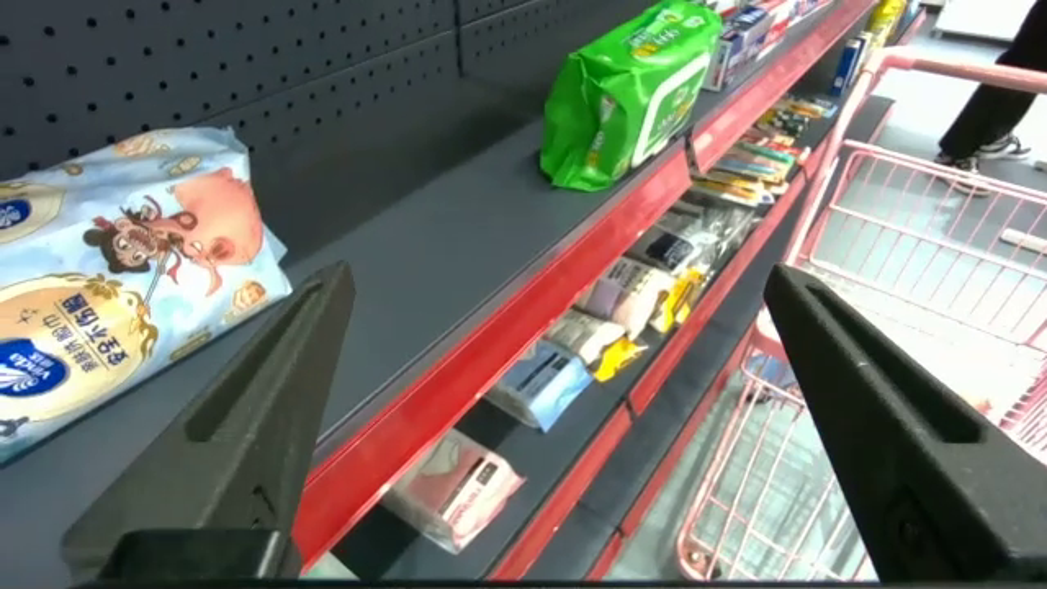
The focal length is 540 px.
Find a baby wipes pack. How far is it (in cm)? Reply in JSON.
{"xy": [113, 295], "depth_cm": 27.8}
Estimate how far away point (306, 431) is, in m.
0.102
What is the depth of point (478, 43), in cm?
69.2
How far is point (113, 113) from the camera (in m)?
0.419
